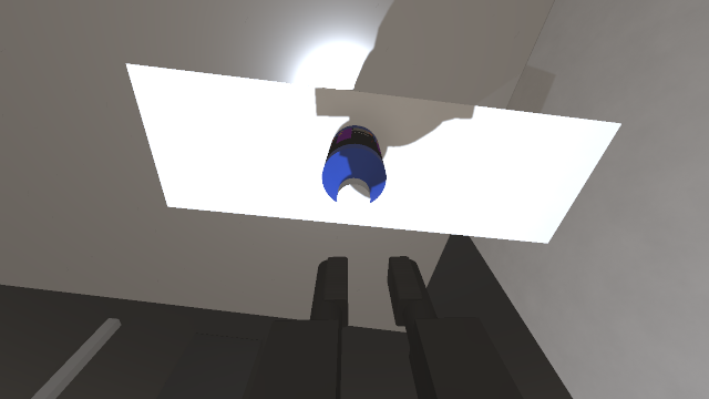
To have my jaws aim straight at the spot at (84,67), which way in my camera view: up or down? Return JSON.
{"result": "up"}
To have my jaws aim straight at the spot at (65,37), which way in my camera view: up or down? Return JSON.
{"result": "up"}
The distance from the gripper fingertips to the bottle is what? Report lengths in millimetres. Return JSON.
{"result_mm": 128}
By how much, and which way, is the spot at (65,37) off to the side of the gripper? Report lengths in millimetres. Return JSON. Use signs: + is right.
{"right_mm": -331}
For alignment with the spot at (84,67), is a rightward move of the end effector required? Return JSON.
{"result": false}
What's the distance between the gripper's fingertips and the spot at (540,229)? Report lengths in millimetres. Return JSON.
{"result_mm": 414}
